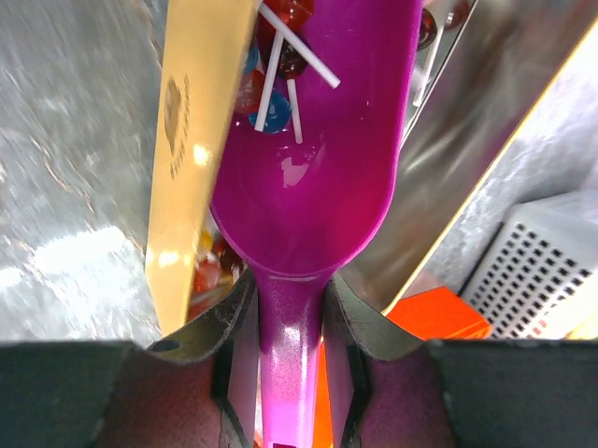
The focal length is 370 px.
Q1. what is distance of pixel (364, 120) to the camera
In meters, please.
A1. roughly 0.119 meters

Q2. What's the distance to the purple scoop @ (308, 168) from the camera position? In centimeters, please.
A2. roughly 12.9 centimeters

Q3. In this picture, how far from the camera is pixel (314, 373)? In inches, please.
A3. roughly 5.4 inches

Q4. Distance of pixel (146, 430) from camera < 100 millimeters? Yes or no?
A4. yes

